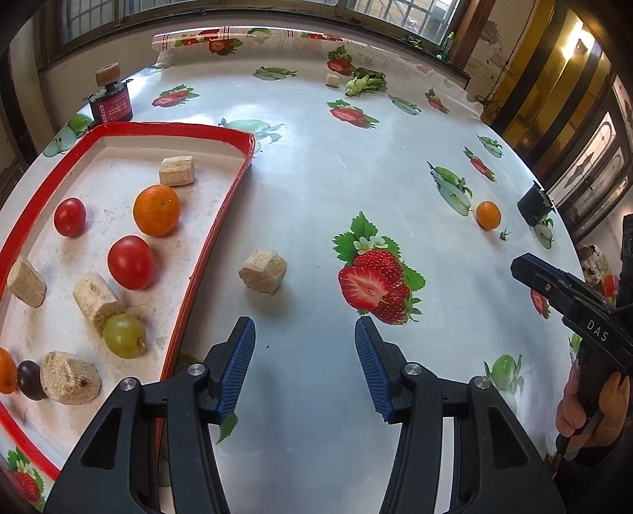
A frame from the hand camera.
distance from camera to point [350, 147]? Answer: 25.3 cm
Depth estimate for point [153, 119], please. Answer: 23.3 cm
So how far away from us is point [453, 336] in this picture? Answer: 16.1 cm
